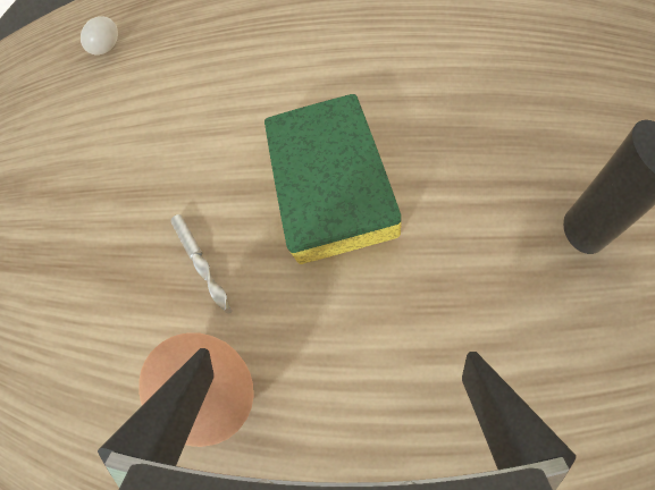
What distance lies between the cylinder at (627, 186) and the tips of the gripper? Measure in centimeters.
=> The gap is 14.9cm.
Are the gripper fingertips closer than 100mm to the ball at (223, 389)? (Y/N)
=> Y
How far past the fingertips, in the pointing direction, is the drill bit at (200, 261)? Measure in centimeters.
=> I'd say 8.1cm.
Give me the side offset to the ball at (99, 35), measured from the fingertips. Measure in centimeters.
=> My estimate is 26.2cm left.
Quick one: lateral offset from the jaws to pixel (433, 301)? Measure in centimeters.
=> 5.0cm right or so.
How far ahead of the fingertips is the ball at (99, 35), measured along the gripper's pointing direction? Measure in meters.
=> About 0.246m.
